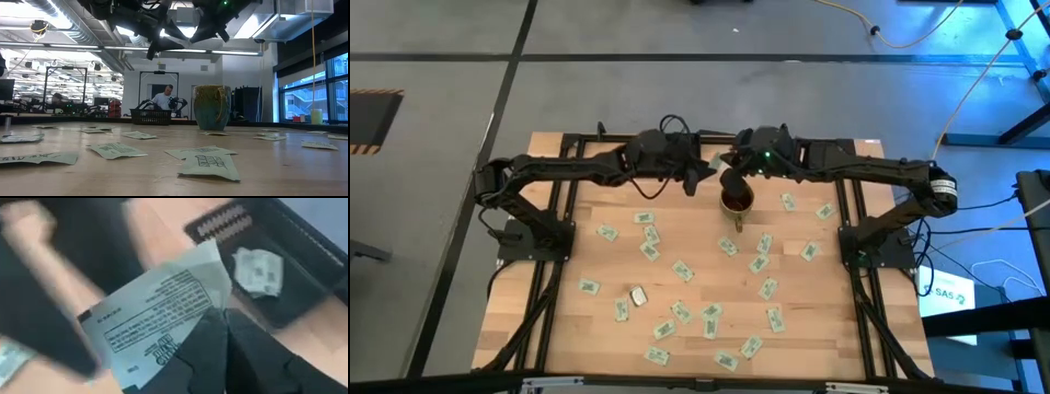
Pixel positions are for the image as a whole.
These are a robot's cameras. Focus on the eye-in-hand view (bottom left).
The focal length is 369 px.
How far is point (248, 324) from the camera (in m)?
0.096
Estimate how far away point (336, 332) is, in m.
0.378
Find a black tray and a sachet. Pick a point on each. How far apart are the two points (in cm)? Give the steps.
Black tray: pixel (304, 256), depth: about 41.6 cm
Sachet: pixel (254, 272), depth: about 41.2 cm
Difference in the image plane: about 5.9 cm
Depth difference = 41.6 - 41.2 = 0.4 cm
Distance = sqrt(difference in the image plane^2 + depth difference^2) = sqrt(5.9^2 + 0.4^2) = 5.9 cm
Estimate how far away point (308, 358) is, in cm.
36.5
